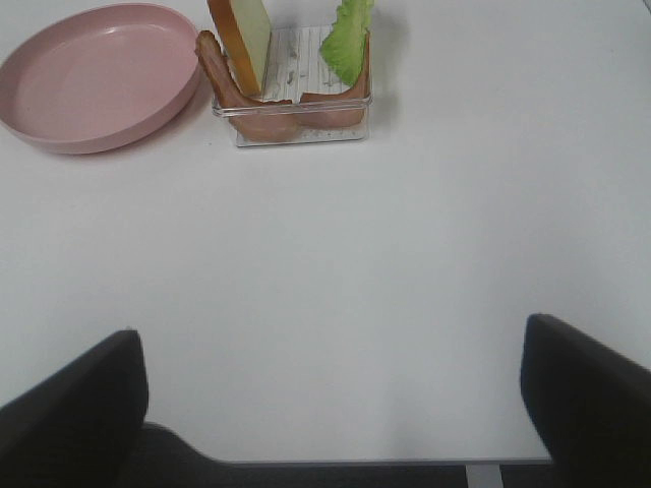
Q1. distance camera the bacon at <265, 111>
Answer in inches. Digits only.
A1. 16.3

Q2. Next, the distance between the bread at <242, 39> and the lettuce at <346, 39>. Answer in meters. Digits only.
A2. 0.090

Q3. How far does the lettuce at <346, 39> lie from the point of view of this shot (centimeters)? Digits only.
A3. 44.4

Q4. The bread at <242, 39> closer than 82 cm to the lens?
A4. Yes

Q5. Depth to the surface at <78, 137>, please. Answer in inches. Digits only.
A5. 18.7

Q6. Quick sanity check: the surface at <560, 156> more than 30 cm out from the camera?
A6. Yes

